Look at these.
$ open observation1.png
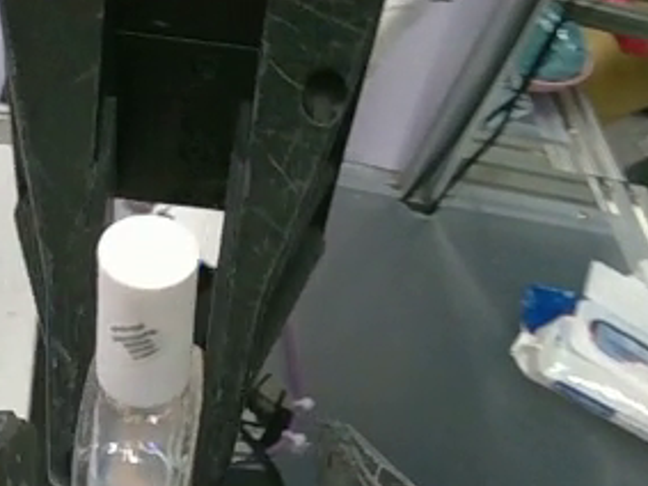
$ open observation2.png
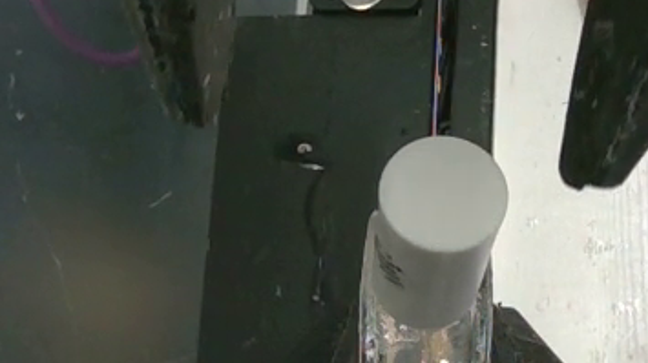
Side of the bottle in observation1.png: left.
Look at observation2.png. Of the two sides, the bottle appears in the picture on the right.
